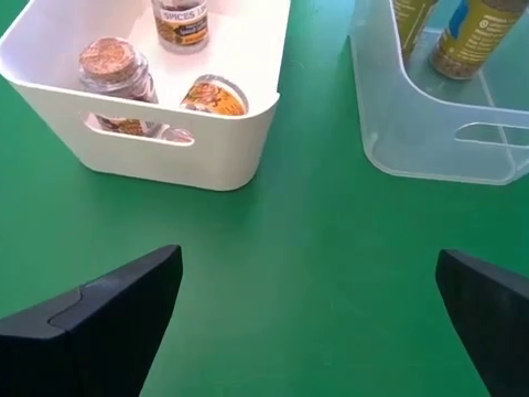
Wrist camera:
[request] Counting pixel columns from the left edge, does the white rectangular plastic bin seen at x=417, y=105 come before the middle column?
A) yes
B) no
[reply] B
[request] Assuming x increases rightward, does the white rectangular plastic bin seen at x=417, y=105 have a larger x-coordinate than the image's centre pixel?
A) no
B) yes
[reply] B
